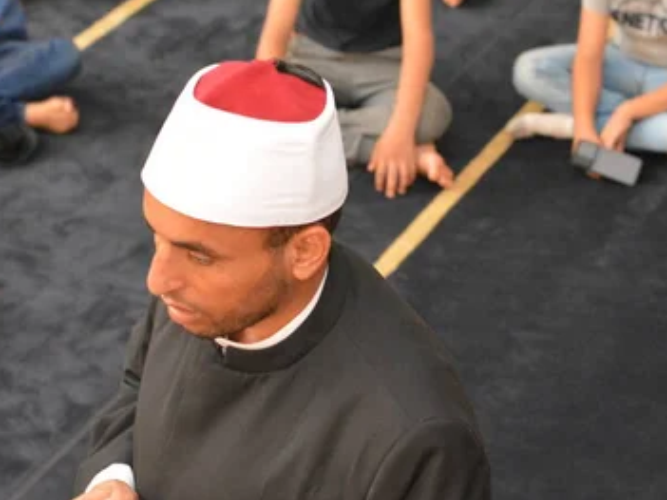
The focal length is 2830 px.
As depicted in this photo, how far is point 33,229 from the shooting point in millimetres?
8188

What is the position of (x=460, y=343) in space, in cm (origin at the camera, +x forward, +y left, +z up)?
(748, -34, -25)

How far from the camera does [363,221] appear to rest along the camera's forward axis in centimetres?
821

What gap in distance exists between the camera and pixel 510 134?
8.86m

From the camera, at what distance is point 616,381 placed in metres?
7.28

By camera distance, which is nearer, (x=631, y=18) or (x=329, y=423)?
(x=329, y=423)

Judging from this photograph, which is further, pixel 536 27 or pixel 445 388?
pixel 536 27

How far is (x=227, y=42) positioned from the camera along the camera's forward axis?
9.55 metres

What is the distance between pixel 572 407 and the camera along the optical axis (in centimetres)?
714

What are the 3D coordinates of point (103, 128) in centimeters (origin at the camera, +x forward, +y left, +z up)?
(890, 72, 38)

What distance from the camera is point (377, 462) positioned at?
12.5 feet

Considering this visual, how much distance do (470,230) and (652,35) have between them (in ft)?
3.36

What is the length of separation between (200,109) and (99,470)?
89 centimetres

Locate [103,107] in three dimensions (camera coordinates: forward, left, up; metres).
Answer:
(9.06, 0.73, 0.46)

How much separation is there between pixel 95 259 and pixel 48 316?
384mm

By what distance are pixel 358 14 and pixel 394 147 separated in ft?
1.64

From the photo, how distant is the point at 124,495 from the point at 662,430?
3.03 meters

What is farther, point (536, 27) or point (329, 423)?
point (536, 27)

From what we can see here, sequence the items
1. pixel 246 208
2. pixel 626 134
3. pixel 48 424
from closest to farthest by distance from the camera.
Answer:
1. pixel 246 208
2. pixel 48 424
3. pixel 626 134

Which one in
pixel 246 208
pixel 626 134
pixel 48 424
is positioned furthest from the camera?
pixel 626 134

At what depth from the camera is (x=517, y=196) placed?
27.6 ft

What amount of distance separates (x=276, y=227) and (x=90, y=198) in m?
4.62

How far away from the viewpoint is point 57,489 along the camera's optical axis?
6743mm
